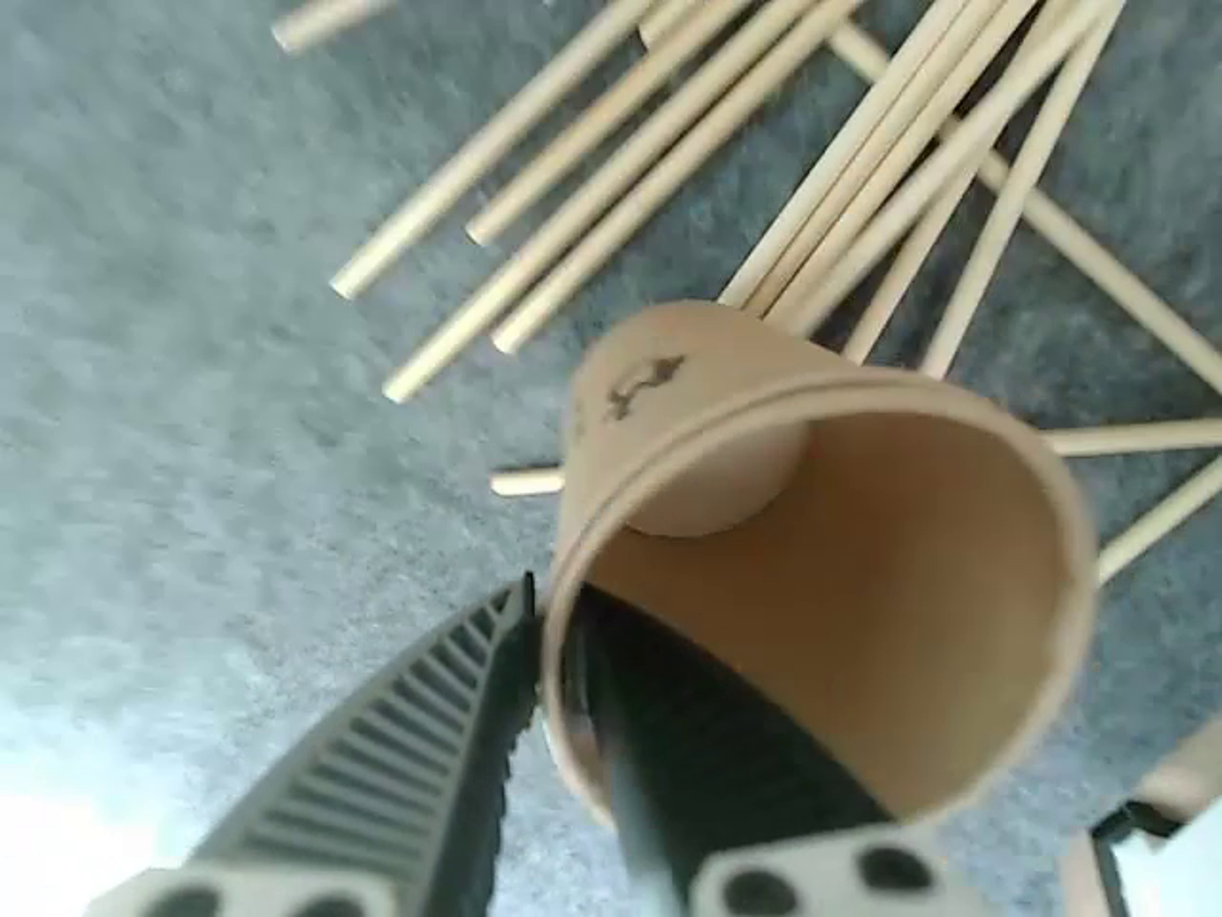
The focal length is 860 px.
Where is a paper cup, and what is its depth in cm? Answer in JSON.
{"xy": [863, 535], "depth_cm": 17.1}
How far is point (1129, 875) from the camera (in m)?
0.242
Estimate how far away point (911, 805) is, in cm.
13.6
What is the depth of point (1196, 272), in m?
0.193
